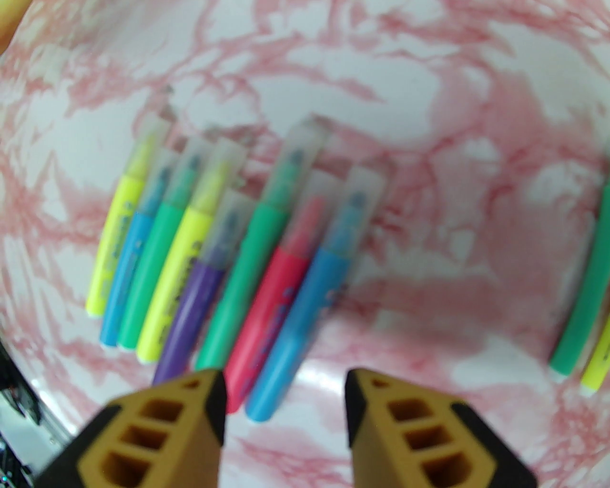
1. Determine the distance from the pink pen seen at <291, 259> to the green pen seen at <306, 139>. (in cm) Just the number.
5.3
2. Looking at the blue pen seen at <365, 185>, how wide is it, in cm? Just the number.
1.5
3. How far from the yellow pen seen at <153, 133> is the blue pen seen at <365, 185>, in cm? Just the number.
11.4
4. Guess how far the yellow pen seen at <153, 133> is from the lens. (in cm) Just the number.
15.7
